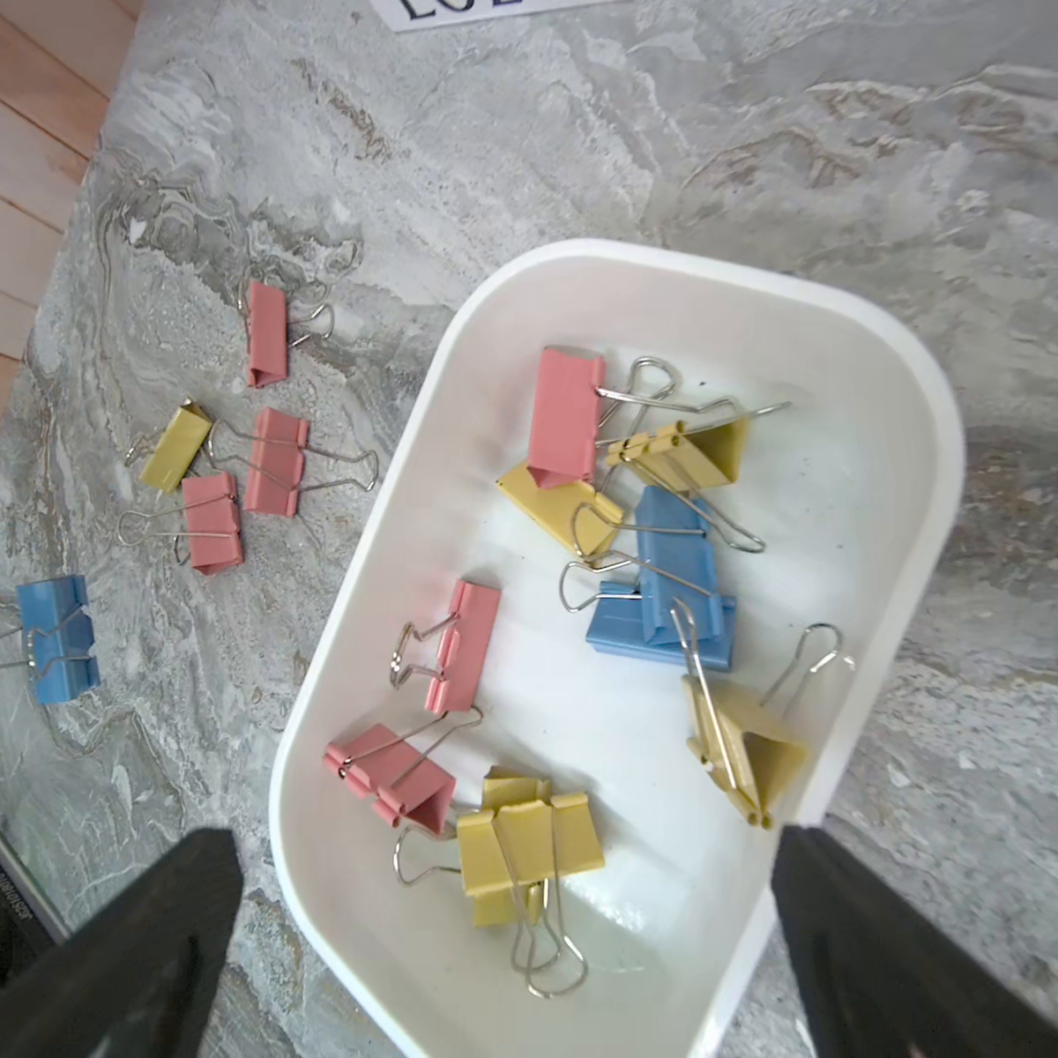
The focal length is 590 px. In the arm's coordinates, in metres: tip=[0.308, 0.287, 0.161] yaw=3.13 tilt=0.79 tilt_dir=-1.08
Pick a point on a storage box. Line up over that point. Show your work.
Storage box: pixel (916, 386)
Where the gripper would land: (681, 743)
Gap right in the picture: about 0.075 m
Gap up in the picture: about 0.093 m
Picture right, in the arm's axes = (cos(yaw), sin(yaw)) = (cos(3.13), sin(3.13)) = (-1.000, 0.012)
Picture up, in the arm's axes = (-sin(yaw), cos(yaw)) = (-0.012, -1.000)
Move = gap right * picture right + gap up * picture up = 0.075 * (-1.000, 0.012) + 0.093 * (-0.012, -1.000) = (-0.076, -0.092) m
Target = tip + move = (0.308, 0.287) + (-0.076, -0.092) = (0.232, 0.195) m
Length of the move = sqrt((-0.076)^2 + (-0.092)^2) = 0.119 m
Already lined up (within 0.02 m)? 0.119 >= 0.02, so no
